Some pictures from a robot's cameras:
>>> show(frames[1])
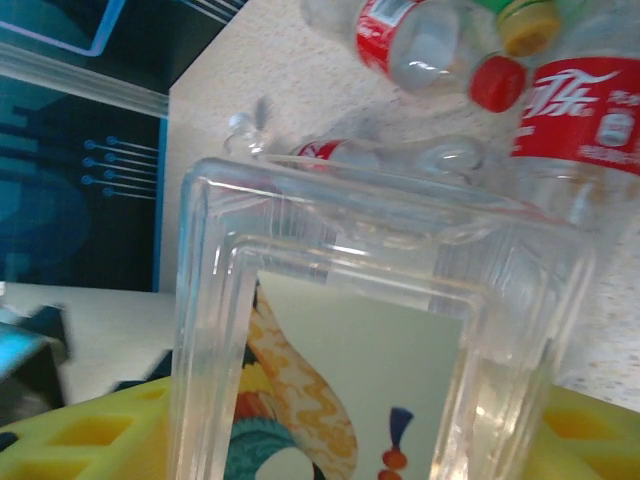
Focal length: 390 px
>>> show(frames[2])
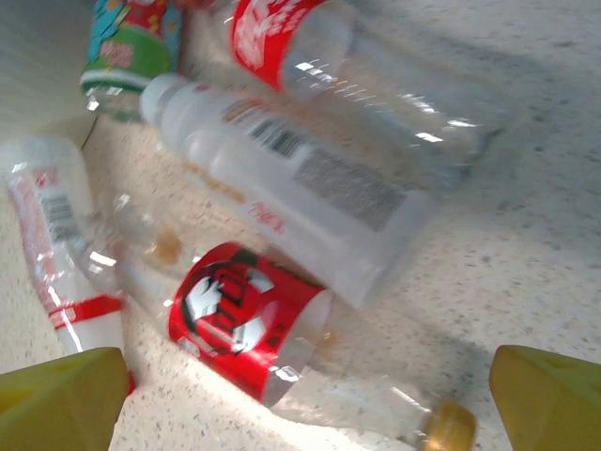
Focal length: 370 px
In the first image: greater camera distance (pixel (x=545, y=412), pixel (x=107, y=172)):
Pixel (x=107, y=172).
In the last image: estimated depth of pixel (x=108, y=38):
10 inches.
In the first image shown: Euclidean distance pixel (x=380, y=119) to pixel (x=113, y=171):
26 inches.
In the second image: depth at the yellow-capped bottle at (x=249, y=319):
7 inches.
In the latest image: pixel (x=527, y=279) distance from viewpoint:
8 inches.
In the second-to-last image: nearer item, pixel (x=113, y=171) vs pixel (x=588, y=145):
Pixel (x=588, y=145).
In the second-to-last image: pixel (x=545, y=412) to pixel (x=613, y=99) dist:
6 inches.
